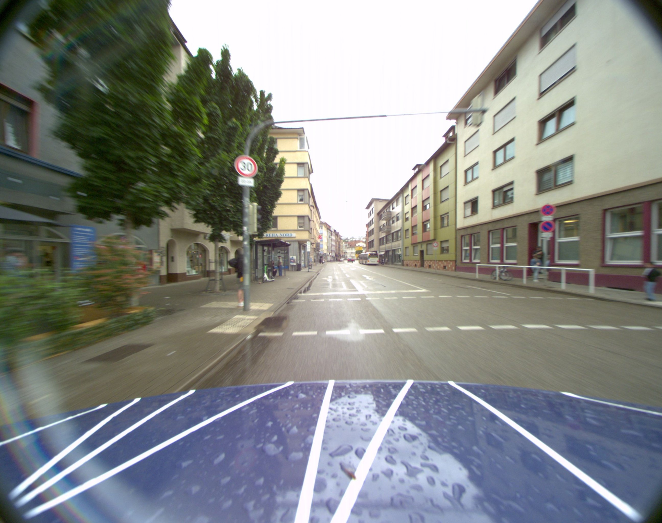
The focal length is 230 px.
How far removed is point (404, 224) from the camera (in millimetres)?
41513

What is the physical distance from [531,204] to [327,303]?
50.2 ft

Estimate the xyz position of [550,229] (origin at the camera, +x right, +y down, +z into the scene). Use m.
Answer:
(10.98, -1.76, 11.70)

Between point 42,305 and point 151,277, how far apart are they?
167 centimetres

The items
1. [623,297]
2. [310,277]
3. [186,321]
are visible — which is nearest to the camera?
[186,321]

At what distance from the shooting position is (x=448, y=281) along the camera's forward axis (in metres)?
15.7

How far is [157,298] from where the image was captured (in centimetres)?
896

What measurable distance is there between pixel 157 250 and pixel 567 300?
18644mm

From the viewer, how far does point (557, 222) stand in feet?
43.7

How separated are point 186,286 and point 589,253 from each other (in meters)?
20.8

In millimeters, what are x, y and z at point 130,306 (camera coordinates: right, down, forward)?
(-4022, 834, 4622)

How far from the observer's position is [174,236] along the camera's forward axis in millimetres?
13404

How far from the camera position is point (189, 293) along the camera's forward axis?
34.0ft

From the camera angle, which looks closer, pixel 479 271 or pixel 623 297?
pixel 623 297

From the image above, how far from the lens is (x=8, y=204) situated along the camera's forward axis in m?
6.12

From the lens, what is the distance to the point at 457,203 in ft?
78.6

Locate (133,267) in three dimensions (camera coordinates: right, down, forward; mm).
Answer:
(-4145, 65, 4842)

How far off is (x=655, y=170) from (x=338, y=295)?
13537 millimetres

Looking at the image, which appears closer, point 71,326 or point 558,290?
point 71,326

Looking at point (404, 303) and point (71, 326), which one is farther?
point (404, 303)

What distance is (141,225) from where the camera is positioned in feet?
19.9

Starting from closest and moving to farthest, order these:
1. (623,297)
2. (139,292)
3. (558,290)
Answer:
(139,292)
(623,297)
(558,290)

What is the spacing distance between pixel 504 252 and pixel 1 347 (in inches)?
888
